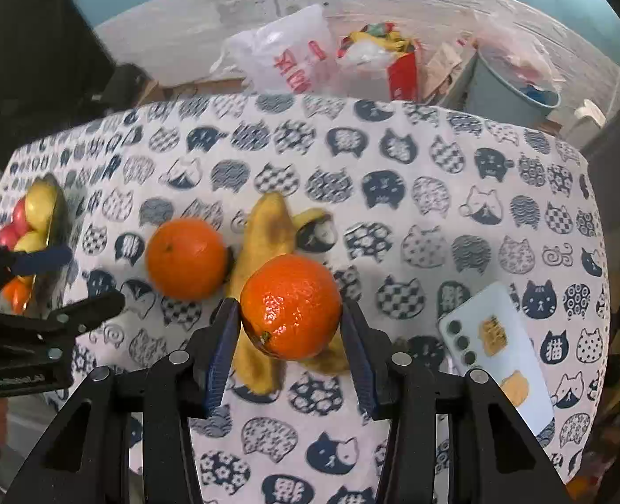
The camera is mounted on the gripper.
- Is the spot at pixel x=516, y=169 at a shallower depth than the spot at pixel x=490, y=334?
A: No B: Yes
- A
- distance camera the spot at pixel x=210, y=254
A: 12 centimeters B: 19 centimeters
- B
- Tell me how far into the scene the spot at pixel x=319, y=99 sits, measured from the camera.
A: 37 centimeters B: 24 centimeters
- B
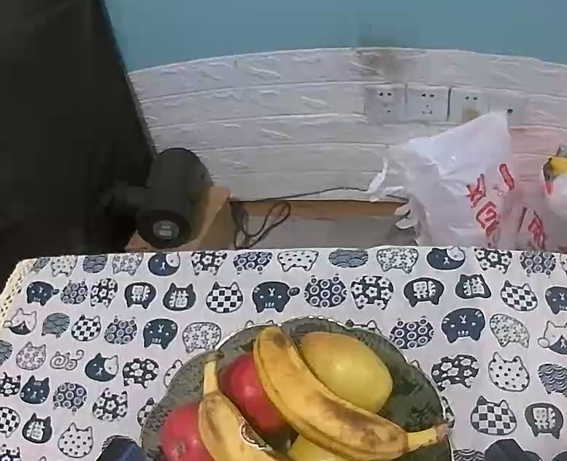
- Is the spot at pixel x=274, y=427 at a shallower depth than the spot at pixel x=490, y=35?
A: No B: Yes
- B
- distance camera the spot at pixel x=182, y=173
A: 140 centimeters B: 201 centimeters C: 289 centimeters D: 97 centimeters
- D
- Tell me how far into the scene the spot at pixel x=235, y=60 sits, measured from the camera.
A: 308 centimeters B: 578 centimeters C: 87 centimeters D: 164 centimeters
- C
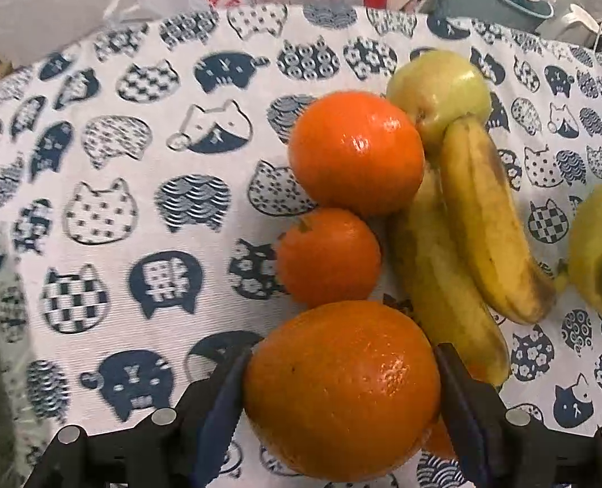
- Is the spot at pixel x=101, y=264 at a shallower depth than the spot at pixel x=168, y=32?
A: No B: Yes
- B
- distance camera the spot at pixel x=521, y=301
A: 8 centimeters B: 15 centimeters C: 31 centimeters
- B
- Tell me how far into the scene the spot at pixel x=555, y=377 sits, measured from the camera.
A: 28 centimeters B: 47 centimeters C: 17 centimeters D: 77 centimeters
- C
